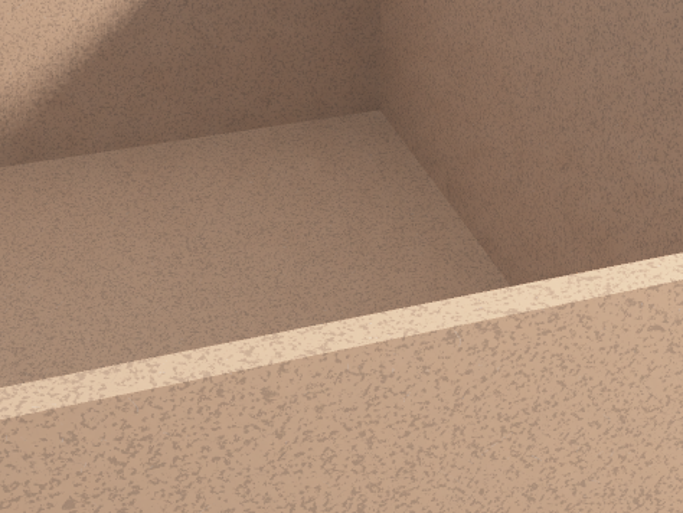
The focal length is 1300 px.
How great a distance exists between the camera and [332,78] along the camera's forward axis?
645mm

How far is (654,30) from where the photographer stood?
381 millimetres

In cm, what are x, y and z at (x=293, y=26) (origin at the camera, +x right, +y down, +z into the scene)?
(-2.3, -11.1, 62.4)

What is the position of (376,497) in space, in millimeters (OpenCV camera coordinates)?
(7, 46, 247)

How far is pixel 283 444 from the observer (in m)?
0.232

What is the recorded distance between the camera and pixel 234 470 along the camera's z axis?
0.232 metres

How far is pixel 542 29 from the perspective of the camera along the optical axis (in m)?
0.457

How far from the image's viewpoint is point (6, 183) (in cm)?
60.5

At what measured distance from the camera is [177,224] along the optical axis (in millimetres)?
574

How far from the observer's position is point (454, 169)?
0.571m

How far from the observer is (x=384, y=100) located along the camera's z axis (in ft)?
2.145
